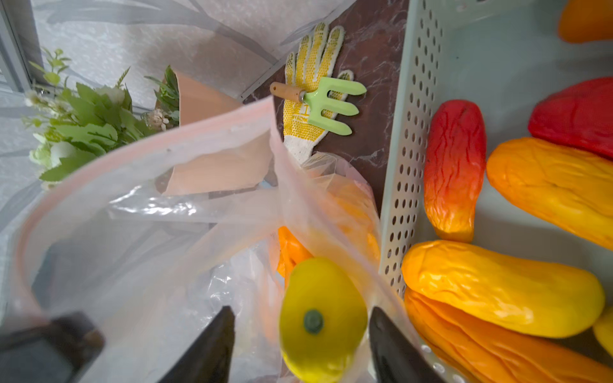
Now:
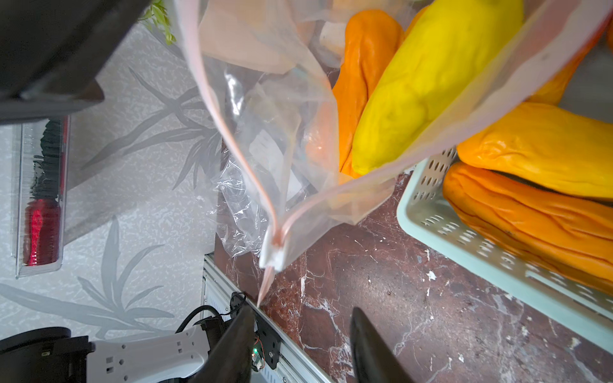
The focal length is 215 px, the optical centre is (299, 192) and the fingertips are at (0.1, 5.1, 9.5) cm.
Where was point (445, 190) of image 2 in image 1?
[409, 314]
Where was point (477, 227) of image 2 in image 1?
[443, 360]
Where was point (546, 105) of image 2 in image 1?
[460, 246]
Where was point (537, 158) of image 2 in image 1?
[469, 299]
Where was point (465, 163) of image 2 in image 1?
[415, 291]
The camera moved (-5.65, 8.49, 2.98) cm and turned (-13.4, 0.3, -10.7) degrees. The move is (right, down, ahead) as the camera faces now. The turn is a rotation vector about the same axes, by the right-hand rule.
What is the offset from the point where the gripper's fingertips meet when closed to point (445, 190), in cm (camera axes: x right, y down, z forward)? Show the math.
In image 1: (409, 314)
Lens distortion: small, but non-square pixels can throw off triangulation
Depth ≈ 22.0 cm
Right of the camera = (x - centre x) * depth / focal length = (445 - 299) * 22.0 / 215 = 14.9 cm
Down from the camera = (y - centre y) * depth / focal length = (190 - 192) * 22.0 / 215 = -0.2 cm
From the fingertips = (right, down, depth) - fingertips = (14.9, -0.2, 22.0) - (0.1, 5.1, 9.5) = (14.8, -5.3, 12.5) cm
If I closed now, would that point be between the fingertips? no
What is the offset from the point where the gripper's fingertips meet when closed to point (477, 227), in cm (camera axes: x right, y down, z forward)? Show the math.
In image 1: (443, 360)
Lens distortion: small, but non-square pixels can throw off triangulation
Depth ≈ 19.8 cm
Right of the camera ≈ 16.4 cm
Down from the camera ≈ 3.0 cm
From the fingertips = (right, down, depth) - fingertips = (16.4, 3.0, 19.8) - (0.1, 5.1, 9.5) = (16.3, -2.1, 10.3) cm
If I closed now, would that point be between the fingertips? no
